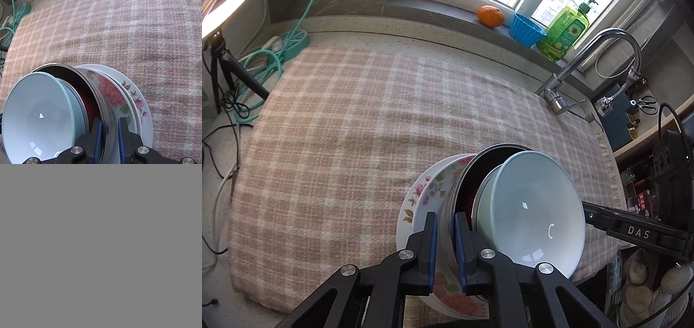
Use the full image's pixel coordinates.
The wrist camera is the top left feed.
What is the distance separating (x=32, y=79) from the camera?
131 millimetres

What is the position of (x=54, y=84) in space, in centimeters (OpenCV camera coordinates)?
(-4.1, 0.2, 12.3)

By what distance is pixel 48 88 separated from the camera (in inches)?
5.09

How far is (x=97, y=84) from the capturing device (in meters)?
0.186

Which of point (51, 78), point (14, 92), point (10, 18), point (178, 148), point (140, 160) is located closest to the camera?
point (140, 160)

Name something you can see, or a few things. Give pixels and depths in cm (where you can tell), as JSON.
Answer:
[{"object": "floral plates", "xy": [118, 95], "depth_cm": 16.5}, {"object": "blue bowl", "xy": [37, 116], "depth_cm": 14.0}, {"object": "metal bowl", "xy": [104, 106]}]

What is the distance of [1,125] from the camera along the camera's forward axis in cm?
14.0

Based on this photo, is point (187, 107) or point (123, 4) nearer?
point (187, 107)

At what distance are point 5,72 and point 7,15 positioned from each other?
1.273 ft

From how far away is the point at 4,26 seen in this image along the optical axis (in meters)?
0.456

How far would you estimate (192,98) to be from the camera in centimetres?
17.4

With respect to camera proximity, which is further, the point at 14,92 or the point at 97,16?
the point at 97,16

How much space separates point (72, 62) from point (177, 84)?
0.191 m

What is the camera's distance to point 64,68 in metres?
0.139

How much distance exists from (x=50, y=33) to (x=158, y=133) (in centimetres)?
32.3

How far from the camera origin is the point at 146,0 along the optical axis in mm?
248

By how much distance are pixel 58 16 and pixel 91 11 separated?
104 millimetres

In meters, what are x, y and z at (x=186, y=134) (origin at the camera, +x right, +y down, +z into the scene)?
(0.115, 0.072, 0.165)
